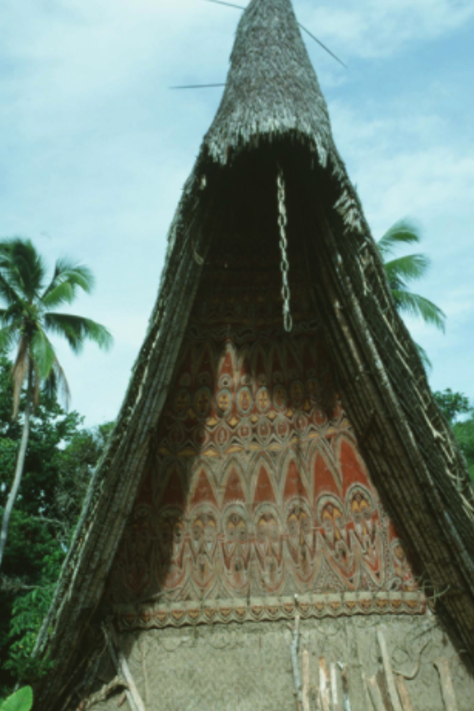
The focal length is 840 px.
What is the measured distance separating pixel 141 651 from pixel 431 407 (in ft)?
10.7

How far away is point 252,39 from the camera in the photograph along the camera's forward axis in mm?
7901

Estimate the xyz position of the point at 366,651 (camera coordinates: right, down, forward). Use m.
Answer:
(1.16, 2.64, 7.30)

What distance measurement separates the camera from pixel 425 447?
7.04 meters

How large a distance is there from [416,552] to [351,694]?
1440 mm

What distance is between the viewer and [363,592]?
24.6 ft

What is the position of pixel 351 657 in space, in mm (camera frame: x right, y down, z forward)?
(1013, 2677, 7243)

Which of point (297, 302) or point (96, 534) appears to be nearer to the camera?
point (96, 534)

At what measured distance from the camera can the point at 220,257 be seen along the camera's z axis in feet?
26.0

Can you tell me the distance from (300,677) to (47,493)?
47.6 feet

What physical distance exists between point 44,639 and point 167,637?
112cm

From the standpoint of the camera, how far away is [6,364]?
23232mm

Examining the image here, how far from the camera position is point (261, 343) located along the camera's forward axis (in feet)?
26.8

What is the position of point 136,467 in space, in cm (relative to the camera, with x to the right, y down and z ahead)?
(-84, 94, 710)

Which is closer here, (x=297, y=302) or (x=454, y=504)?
(x=454, y=504)

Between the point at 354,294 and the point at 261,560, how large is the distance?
2537 mm

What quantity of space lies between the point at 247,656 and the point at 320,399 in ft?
8.18

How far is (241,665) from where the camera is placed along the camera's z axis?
281 inches

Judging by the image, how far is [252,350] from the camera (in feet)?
26.8

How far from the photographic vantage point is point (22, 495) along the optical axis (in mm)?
20394
